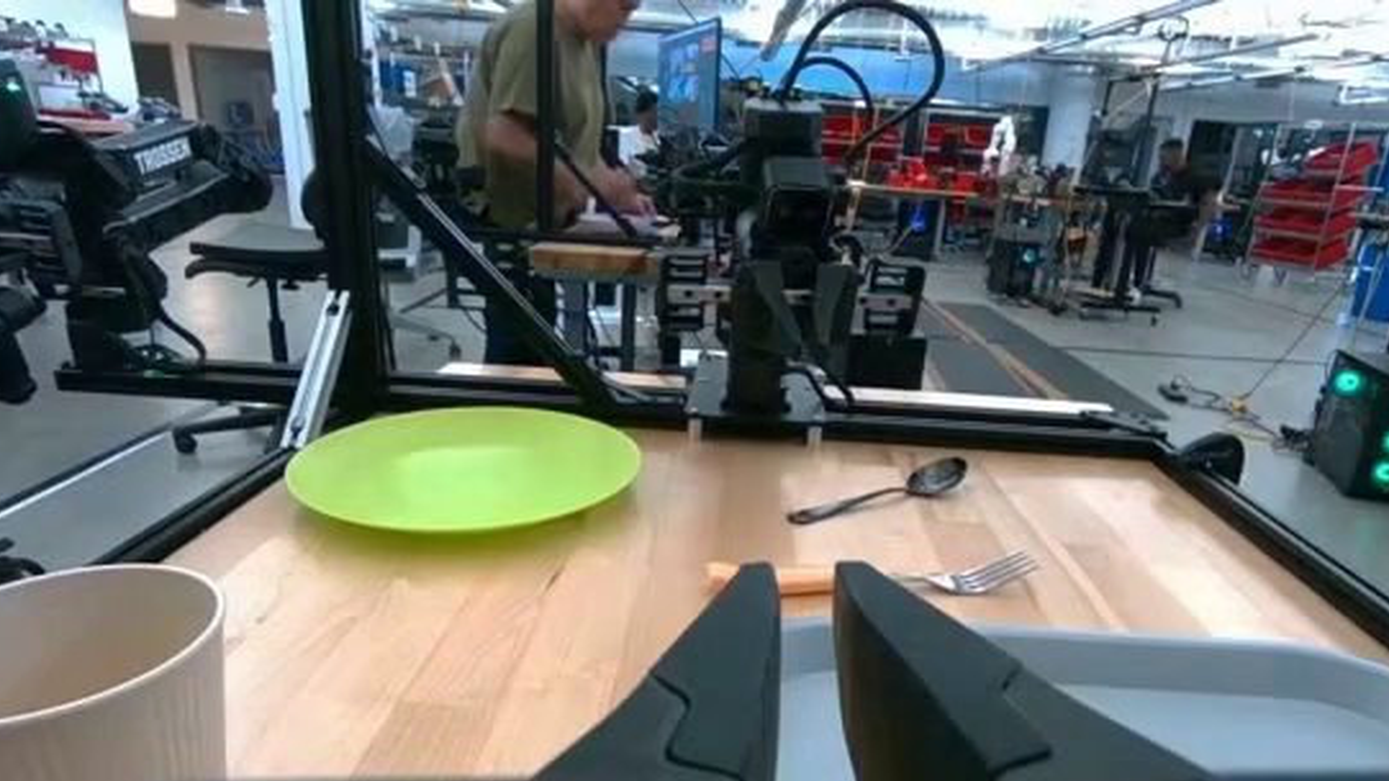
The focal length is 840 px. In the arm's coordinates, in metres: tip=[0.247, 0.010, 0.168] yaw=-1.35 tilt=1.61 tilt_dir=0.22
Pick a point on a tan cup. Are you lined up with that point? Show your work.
Tan cup: at (68, 658)
Spot straight below the gripper: below the picture
Offset right in the picture: about -0.210 m
Offset up in the picture: about 0.123 m
Picture right, in the arm's axes = (cos(yaw), sin(yaw)) = (cos(-1.35), sin(-1.35)) = (0.219, -0.976)
Picture up, in the arm's axes = (-sin(yaw), cos(yaw)) = (0.976, 0.219)
Move = offset right * picture right + offset up * picture up = -0.210 * (0.219, -0.976) + 0.123 * (0.976, 0.219) = (0.074, 0.232) m
Goal = tip + move = (0.247, 0.010) + (0.074, 0.232) = (0.321, 0.242) m
Distance to move = sqrt(0.074^2 + 0.232^2) = 0.244 m
Lined up (within 0.02 m)? 0.244 >= 0.02, so no
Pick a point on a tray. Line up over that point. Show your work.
Tray: at (1279, 707)
Spot straight below the gripper: below the picture
Offset right in the picture: about 0.269 m
Offset up in the picture: about 0.249 m
Picture right, in the arm's axes = (cos(yaw), sin(yaw)) = (cos(-1.35), sin(-1.35)) = (0.219, -0.976)
Picture up, in the arm's axes = (-sin(yaw), cos(yaw)) = (0.976, 0.219)
Move = offset right * picture right + offset up * picture up = 0.269 * (0.219, -0.976) + 0.249 * (0.976, 0.219) = (0.302, -0.208) m
Goal = tip + move = (0.247, 0.010) + (0.302, -0.208) = (0.549, -0.198) m
Distance to move = sqrt(0.302^2 + (-0.208)^2) = 0.367 m
Lined up to begin with (within 0.02 m)? 0.367 >= 0.02, so no
